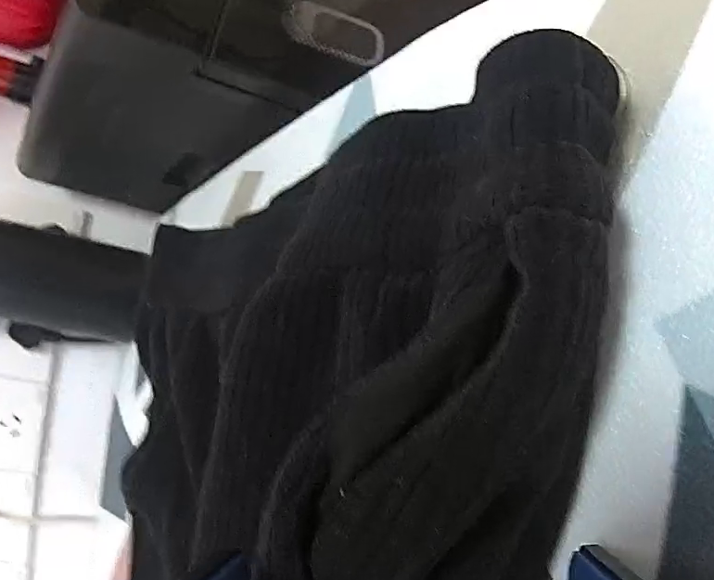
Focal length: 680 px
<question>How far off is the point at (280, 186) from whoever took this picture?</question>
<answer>37.0 centimetres</answer>
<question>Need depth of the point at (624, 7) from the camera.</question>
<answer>18.1 centimetres</answer>
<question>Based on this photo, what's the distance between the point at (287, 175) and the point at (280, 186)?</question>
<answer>0.7 centimetres</answer>
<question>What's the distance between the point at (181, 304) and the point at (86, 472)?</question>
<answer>34.1 centimetres</answer>
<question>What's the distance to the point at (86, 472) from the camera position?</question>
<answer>61.0 centimetres</answer>
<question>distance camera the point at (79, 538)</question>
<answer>59.7 centimetres</answer>
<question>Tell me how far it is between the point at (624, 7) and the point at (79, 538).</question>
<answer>62.7 centimetres</answer>
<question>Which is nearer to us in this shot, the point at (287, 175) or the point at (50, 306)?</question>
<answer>The point at (287, 175)</answer>
